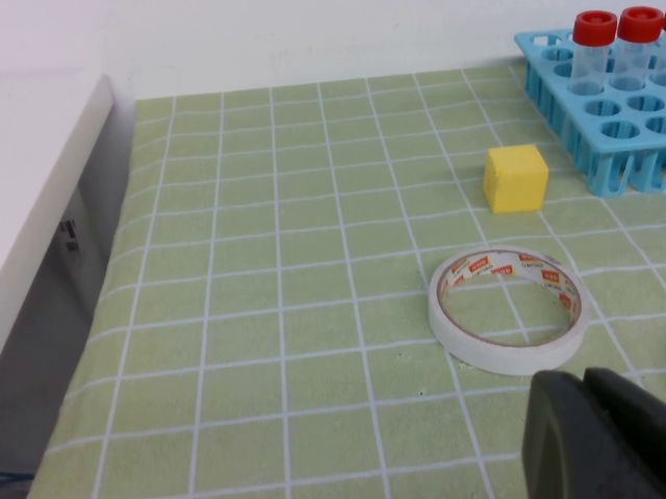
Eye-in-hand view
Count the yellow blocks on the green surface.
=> One yellow block.
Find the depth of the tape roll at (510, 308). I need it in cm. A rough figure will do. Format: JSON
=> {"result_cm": 42}
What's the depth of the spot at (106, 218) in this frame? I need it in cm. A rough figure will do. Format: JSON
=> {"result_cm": 79}
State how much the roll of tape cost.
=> I can't tell from the photo how much the roll of tape cost.
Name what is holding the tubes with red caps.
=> The red-capped tubes are in a blue rack with round holes.
